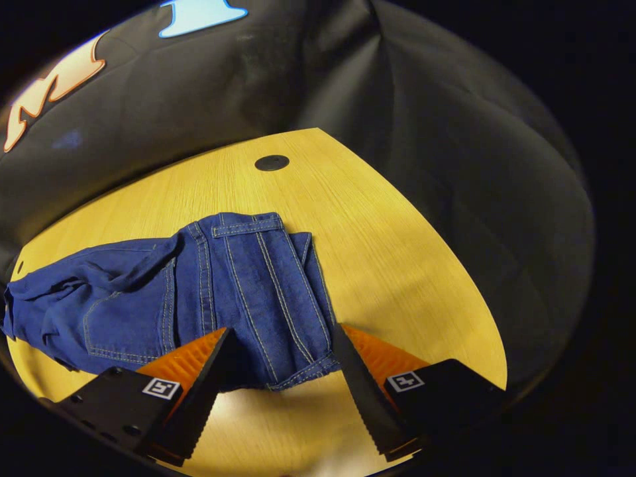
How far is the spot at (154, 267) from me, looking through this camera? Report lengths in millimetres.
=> 154 millimetres.
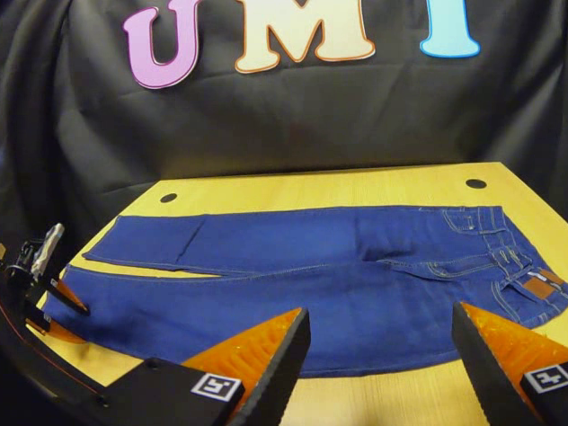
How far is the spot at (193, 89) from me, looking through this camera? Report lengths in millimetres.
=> 664 millimetres.
